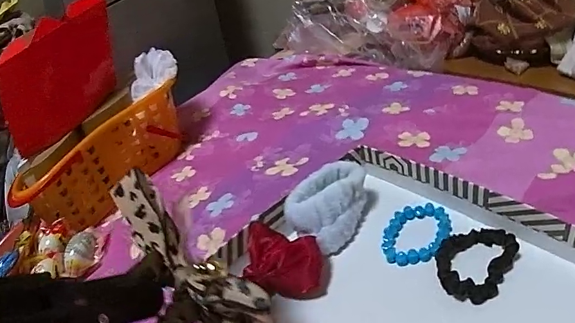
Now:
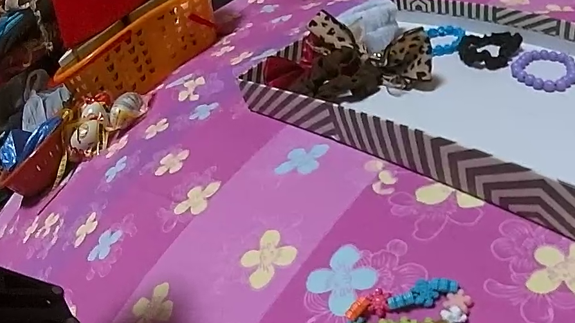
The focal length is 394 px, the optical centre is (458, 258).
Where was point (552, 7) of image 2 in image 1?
[561, 154]
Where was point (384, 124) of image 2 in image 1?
out of view
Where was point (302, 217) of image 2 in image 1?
out of view
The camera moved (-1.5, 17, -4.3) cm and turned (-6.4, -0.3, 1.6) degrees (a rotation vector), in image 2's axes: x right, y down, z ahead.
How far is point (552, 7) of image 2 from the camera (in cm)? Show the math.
In image 1: (561, 154)
Lens distortion: too large to triangulate
Depth ≈ 43.4 cm
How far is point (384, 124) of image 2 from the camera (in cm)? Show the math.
In image 1: out of view, so can't triangulate
Depth ≈ 22.3 cm
